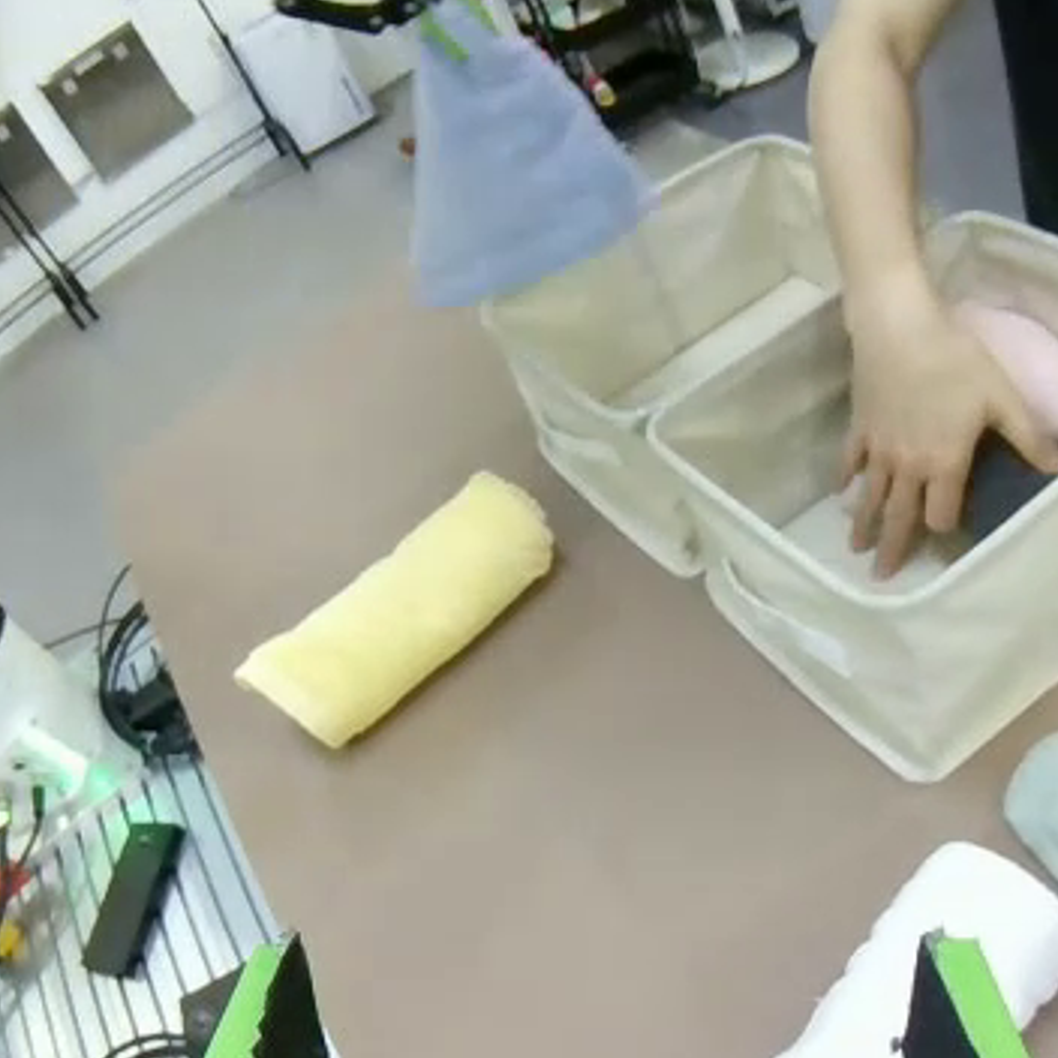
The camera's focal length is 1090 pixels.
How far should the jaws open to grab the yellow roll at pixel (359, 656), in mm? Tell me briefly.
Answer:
It's about 79 mm across.
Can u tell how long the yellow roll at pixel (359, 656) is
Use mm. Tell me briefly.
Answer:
Somewhere around 217 mm.
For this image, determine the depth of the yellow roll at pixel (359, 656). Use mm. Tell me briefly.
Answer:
Looks like 700 mm.
